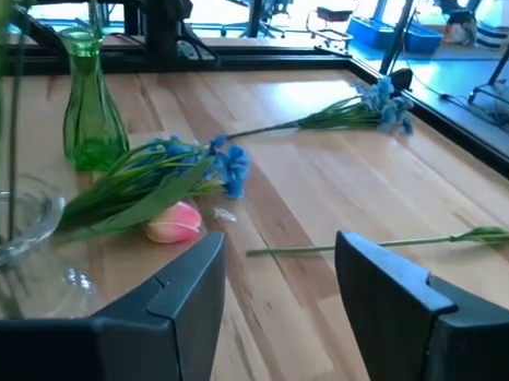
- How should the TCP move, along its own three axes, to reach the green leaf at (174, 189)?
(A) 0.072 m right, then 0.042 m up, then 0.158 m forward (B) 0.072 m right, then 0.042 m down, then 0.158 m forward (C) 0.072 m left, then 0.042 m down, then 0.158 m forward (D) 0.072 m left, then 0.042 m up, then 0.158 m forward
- (C) 0.072 m left, then 0.042 m down, then 0.158 m forward
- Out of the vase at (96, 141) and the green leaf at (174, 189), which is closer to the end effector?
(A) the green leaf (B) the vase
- (A) the green leaf
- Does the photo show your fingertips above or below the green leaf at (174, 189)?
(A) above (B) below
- (B) below
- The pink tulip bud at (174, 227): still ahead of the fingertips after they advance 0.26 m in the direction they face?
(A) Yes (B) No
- (B) No
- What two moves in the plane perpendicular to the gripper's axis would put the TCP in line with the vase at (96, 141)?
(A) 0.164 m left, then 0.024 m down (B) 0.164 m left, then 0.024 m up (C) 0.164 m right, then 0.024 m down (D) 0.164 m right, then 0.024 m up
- (A) 0.164 m left, then 0.024 m down
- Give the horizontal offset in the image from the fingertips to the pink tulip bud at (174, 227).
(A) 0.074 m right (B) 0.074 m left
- (B) 0.074 m left
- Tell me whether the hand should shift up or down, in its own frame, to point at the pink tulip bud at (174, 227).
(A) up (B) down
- (B) down
